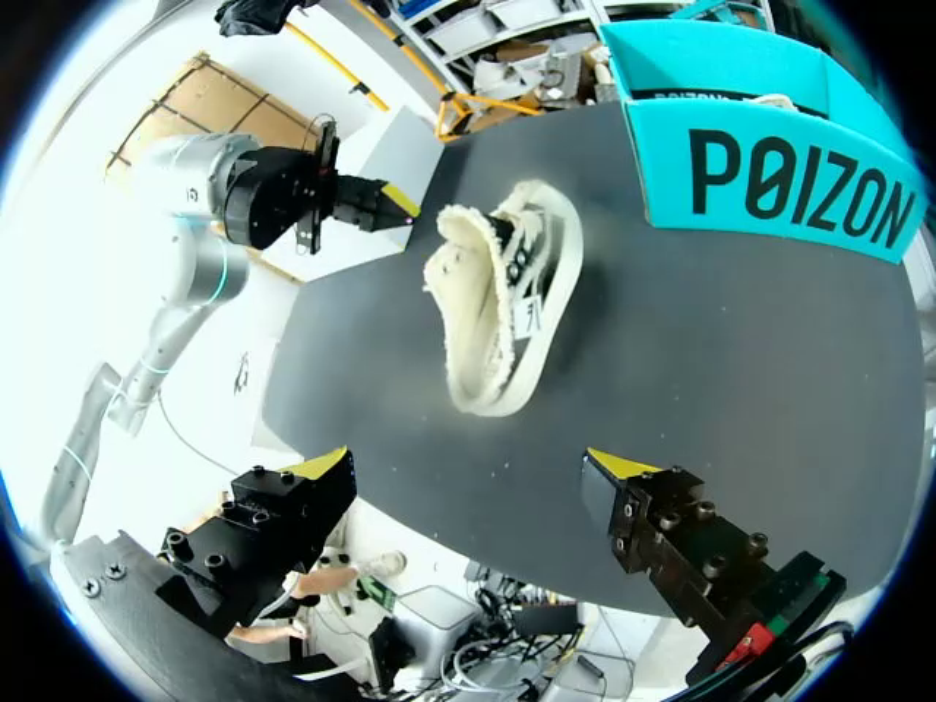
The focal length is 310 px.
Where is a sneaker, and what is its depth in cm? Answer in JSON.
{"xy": [502, 278], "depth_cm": 23.8}
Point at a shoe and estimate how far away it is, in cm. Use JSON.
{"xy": [388, 563], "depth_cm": 108.1}
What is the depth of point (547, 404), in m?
0.280
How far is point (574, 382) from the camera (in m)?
0.273
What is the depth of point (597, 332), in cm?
27.5
